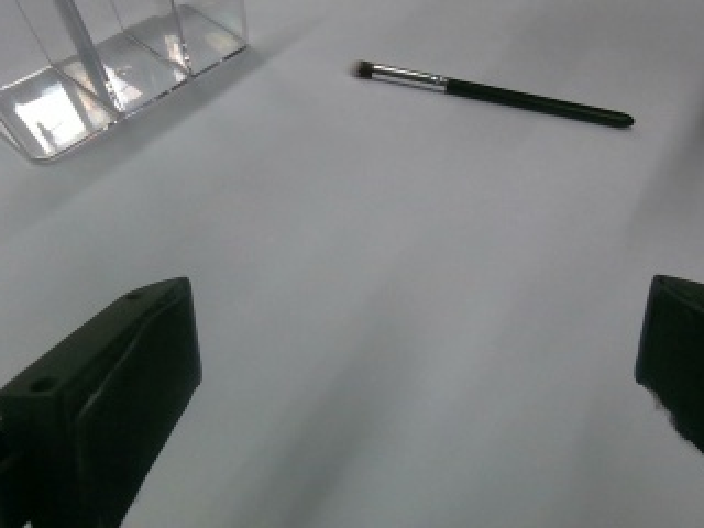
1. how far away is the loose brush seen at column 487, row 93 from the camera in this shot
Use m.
Around 0.253 meters.
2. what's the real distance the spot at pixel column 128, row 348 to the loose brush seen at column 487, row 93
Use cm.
Close to 23.4 centimeters.
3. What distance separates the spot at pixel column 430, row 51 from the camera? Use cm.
Estimated at 27.6 centimeters.
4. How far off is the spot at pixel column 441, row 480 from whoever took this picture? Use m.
The depth is 0.154 meters.
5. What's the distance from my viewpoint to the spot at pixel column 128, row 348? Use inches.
It's about 2.8 inches away.
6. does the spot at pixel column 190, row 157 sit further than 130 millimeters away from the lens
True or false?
True
